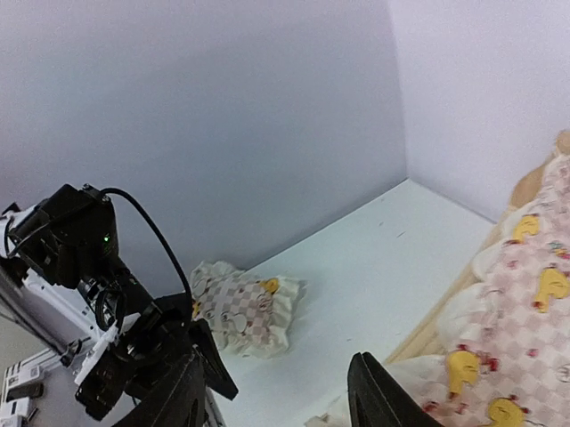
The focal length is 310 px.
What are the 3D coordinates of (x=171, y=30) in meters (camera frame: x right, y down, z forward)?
(-0.182, -0.313, 0.435)

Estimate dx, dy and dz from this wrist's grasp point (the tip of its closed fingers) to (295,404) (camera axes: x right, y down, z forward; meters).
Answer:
(0.027, 0.253, 0.333)

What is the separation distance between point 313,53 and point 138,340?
1.936 ft

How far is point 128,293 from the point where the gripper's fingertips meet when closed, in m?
0.198

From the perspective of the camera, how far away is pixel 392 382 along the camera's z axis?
7.2cm

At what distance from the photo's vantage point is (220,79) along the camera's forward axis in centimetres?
51.5

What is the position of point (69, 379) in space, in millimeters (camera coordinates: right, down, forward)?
(-484, 384, 523)

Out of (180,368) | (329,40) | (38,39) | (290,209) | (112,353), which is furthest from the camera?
(290,209)

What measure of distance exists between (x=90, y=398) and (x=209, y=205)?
1.614 feet

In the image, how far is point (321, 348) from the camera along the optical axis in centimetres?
50.2

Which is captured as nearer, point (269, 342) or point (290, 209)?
point (269, 342)

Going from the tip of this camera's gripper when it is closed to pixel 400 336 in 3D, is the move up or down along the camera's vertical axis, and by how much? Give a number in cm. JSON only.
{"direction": "down", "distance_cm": 16.1}

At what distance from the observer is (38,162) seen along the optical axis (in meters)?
0.421

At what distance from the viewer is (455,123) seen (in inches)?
24.08

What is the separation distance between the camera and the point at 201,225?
62.6 cm

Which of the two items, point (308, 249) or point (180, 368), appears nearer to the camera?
point (180, 368)

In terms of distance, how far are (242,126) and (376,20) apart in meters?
0.416

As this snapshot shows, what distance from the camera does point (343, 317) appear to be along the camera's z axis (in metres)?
0.542

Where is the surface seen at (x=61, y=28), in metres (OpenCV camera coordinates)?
(-0.353, -0.304, 0.347)

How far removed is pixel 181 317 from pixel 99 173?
1.244 feet

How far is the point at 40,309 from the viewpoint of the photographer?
0.518 m

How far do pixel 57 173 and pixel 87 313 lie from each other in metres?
0.253

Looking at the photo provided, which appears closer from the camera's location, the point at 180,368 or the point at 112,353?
the point at 180,368

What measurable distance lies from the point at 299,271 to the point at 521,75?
620 mm

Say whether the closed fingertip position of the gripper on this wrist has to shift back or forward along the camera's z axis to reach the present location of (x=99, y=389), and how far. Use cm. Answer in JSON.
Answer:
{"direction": "forward", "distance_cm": 5.4}

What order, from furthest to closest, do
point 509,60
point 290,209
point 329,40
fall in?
point 290,209 → point 329,40 → point 509,60

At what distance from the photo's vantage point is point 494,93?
48.1 centimetres
